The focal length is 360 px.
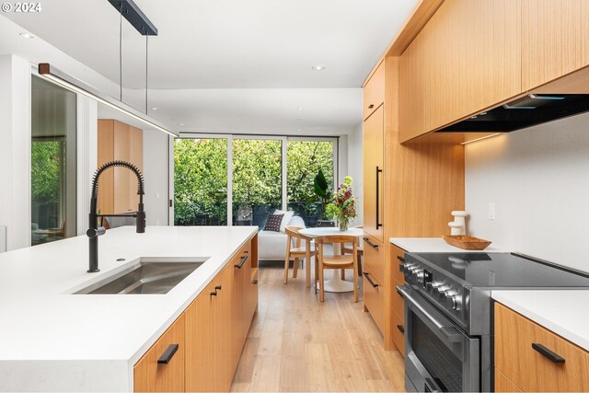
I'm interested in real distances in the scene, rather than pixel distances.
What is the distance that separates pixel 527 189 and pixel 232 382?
81.1 inches

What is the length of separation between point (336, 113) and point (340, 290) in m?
2.94

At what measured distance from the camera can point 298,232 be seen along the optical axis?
14.8 ft

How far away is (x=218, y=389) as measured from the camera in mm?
1694

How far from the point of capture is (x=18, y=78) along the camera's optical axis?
136 inches

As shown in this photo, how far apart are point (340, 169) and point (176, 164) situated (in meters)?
3.51

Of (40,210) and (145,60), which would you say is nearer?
(145,60)

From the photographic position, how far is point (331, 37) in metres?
2.73

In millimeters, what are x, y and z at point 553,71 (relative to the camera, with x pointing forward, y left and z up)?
(1117, -805, 389)

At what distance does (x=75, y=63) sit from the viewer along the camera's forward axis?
144 inches

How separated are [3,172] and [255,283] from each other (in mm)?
2599

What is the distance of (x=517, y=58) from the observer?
4.27ft

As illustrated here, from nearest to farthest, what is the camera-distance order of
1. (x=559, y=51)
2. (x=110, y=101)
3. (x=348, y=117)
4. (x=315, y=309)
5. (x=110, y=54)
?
(x=559, y=51)
(x=110, y=101)
(x=110, y=54)
(x=315, y=309)
(x=348, y=117)

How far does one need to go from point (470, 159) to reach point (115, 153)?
227 inches

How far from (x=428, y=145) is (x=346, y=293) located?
89.8 inches

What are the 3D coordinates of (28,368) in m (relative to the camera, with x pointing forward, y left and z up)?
(0.72, 0.53, -0.34)

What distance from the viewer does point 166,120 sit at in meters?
6.61

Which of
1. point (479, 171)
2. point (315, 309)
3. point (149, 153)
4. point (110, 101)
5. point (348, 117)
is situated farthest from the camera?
point (149, 153)

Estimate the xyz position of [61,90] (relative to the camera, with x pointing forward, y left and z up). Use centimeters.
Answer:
(411, 267, 121)

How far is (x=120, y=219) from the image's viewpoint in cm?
598

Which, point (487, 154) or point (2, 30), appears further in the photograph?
point (2, 30)

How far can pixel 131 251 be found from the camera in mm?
1985

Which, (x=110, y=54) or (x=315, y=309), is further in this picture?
(x=315, y=309)
